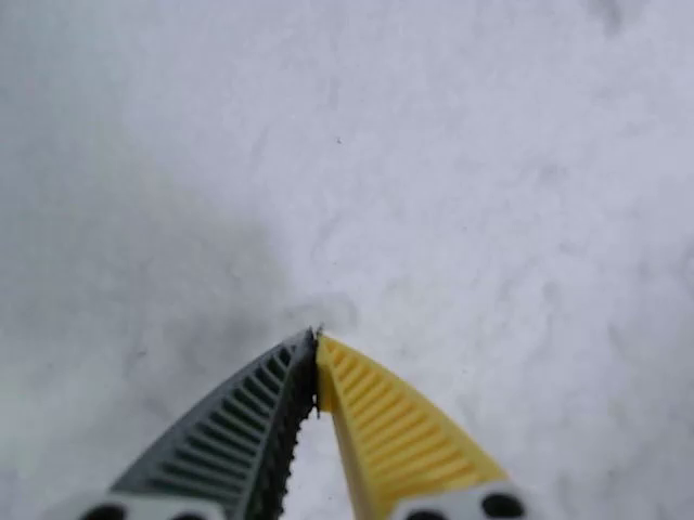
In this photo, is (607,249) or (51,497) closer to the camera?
(51,497)

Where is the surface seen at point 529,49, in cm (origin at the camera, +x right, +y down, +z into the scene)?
(5.7, -6.6, 15.4)

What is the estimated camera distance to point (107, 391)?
0.137 m

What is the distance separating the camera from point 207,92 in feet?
0.465

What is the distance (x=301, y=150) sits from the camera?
0.145m

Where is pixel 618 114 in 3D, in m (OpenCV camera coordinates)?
(0.087, -0.047, 0.157)

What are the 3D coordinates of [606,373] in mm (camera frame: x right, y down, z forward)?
(82, 35, 155)

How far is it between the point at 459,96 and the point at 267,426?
0.112m

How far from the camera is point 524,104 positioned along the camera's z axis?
0.502 feet

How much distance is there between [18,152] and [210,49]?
6.0cm

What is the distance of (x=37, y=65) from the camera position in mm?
136

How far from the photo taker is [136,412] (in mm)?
138

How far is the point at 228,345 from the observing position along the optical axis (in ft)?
0.462

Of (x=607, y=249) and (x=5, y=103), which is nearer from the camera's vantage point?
(x=5, y=103)

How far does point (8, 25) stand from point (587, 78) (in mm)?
172

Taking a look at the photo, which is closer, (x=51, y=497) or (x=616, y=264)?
(x=51, y=497)

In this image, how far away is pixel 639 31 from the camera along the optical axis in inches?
6.21

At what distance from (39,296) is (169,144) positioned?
0.055 metres

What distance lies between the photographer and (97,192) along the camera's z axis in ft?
0.451

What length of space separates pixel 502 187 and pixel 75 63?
129 millimetres

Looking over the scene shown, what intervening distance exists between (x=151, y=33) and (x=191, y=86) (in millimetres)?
18
